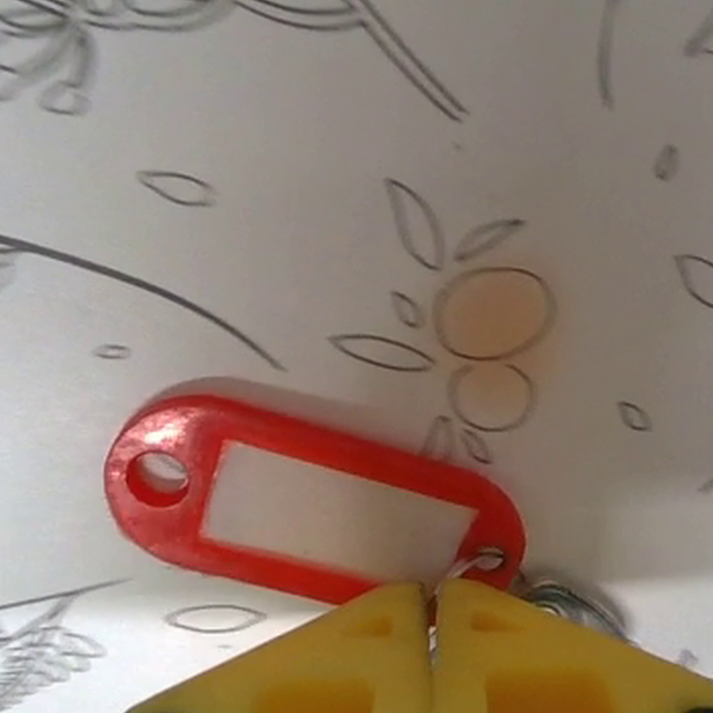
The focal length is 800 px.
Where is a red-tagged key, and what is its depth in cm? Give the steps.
Location: (212, 441)
Edges: (108, 453), (514, 574)
Apparent size = sqrt((514 - 108)**2 + (574 - 453)**2) = 424 px
True size ~ 5.1 cm
Depth = focal length * true size / apparent size = 800 * 5.1 / 424 = 9.6 cm
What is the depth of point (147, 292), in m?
0.083
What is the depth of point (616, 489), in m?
0.097
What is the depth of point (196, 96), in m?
0.077
